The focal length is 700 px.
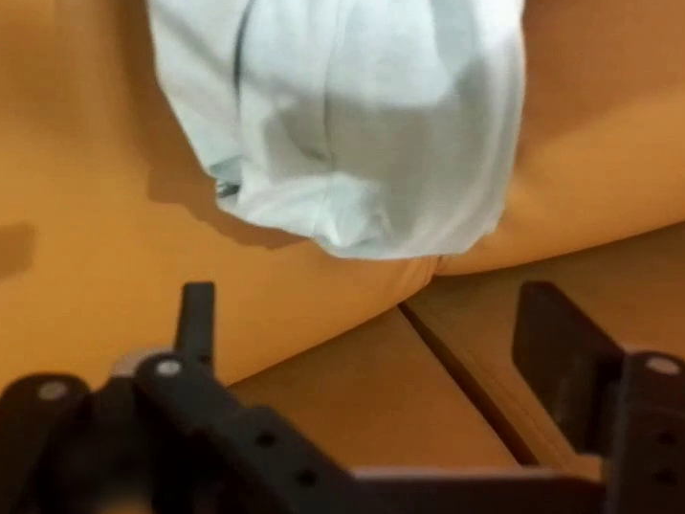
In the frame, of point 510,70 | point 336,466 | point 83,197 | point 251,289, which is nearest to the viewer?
point 336,466

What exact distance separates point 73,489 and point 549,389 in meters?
0.099

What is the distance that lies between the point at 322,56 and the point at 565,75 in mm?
241

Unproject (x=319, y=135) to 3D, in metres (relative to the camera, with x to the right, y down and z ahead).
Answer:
(-0.009, -0.043, 0.246)

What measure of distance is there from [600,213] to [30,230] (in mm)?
411

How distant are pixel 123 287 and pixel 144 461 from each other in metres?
0.250

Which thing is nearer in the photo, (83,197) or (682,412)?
(682,412)

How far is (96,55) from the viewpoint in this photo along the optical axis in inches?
10.54

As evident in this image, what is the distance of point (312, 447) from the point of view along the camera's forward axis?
0.308 feet

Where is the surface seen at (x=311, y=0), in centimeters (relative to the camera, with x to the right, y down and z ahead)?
(-1.0, -8.0, 21.8)

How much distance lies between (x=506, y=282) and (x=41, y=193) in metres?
0.404

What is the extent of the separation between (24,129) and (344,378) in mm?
312

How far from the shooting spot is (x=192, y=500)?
0.337ft

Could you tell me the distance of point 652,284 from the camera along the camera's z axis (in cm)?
59.9

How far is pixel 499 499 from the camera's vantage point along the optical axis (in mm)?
97

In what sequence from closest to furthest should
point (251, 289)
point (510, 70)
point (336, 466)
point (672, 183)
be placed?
point (336, 466) → point (510, 70) → point (251, 289) → point (672, 183)

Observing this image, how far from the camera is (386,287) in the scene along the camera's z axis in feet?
1.632

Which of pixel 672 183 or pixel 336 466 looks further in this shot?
pixel 672 183

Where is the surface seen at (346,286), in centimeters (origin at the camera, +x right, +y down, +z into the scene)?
(0.2, 1.9, 45.4)

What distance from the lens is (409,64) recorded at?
22.5 cm

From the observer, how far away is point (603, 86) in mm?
443

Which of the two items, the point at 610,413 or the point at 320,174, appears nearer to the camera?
the point at 610,413

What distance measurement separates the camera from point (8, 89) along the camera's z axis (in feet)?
0.854
